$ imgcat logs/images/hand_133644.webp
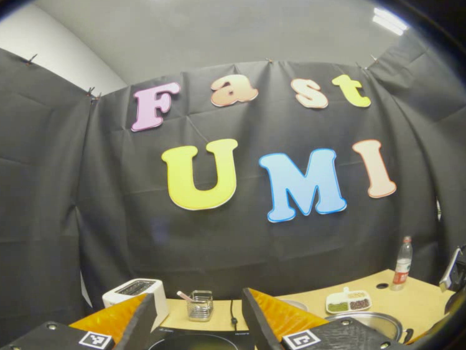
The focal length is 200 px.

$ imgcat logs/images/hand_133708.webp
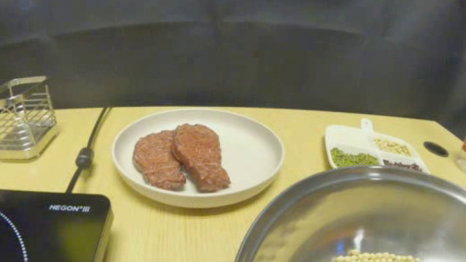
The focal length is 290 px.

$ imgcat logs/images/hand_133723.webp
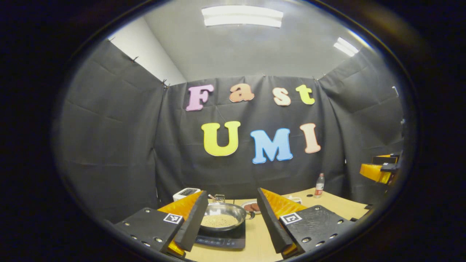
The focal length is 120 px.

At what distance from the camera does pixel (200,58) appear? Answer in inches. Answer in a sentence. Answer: From the lens, pixel (200,58) is about 73.9 inches away.
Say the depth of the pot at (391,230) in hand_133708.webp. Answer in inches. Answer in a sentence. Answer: The scene depth at the pot at (391,230) in hand_133708.webp is 8.8 inches.
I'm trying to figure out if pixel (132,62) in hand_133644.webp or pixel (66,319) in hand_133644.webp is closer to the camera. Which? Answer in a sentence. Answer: From the camera's viewpoint, the closer of pixel (132,62) in hand_133644.webp and pixel (66,319) in hand_133644.webp is pixel (66,319) in hand_133644.webp.
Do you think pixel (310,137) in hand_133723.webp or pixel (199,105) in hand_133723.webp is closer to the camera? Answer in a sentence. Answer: Of the two, pixel (310,137) in hand_133723.webp and pixel (199,105) in hand_133723.webp, the one nearest the camera is pixel (310,137) in hand_133723.webp.
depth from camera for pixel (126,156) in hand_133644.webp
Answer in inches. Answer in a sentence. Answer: In camera coordinates, pixel (126,156) in hand_133644.webp has a depth of 36.0 inches.
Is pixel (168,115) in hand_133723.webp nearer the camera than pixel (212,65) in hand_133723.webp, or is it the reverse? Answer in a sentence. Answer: Between pixel (168,115) in hand_133723.webp and pixel (212,65) in hand_133723.webp, the lens is nearest to pixel (168,115) in hand_133723.webp.
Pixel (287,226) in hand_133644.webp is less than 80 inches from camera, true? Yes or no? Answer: yes
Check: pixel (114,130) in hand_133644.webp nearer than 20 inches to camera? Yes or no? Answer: no
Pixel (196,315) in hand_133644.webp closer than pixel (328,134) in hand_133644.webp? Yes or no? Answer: yes
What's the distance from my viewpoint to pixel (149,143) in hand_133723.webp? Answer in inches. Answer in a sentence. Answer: The distance from the camera to pixel (149,143) in hand_133723.webp is 36.2 inches.
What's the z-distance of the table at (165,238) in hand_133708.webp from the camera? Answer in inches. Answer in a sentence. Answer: The depth of the table at (165,238) in hand_133708.webp is 9.6 inches.
